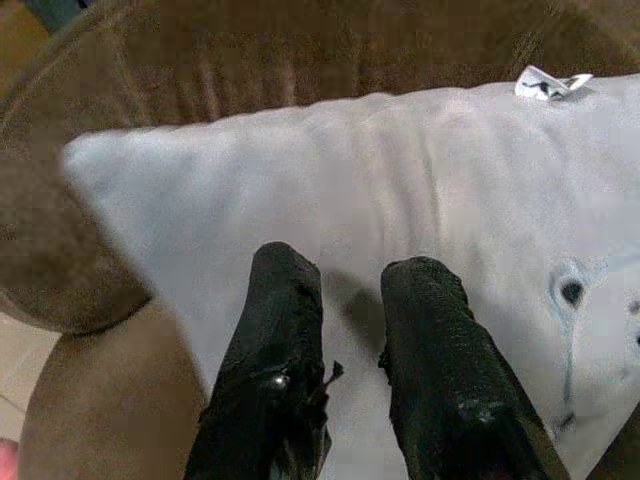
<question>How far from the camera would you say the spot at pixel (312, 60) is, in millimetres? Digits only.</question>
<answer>383</answer>
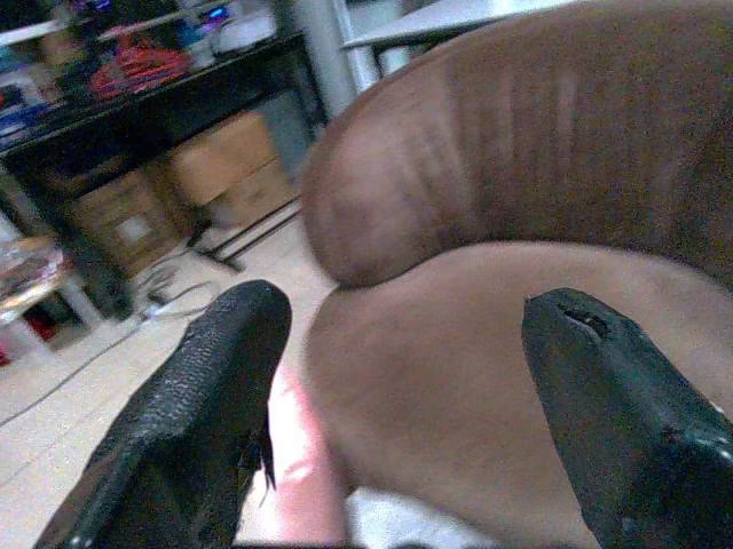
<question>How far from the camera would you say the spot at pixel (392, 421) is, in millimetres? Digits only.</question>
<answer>578</answer>
